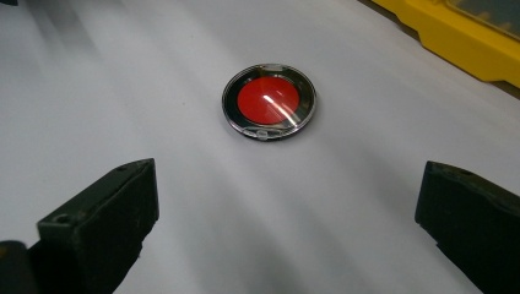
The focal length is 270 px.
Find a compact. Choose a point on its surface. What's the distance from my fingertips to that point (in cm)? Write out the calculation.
Where the fingertips would meet: pixel (280, 162), depth ≈ 11.2 cm
Compact: pixel (270, 93), depth ≈ 18.0 cm
Forward = object depth - fingertip depth = 18.0 - 11.2 = 6.8 cm
Right of the fingertips ≈ -0.2 cm
Down from the fingertips ≈ -4.2 cm
Straight-line distance = sqrt(forward^2 + right^2 + down^2) = sqrt(6.8^2 + (-0.2)^2 + (-4.2)^2) = 8.0 cm
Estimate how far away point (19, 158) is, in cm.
17.8
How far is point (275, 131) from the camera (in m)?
0.166
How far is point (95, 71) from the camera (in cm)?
21.6
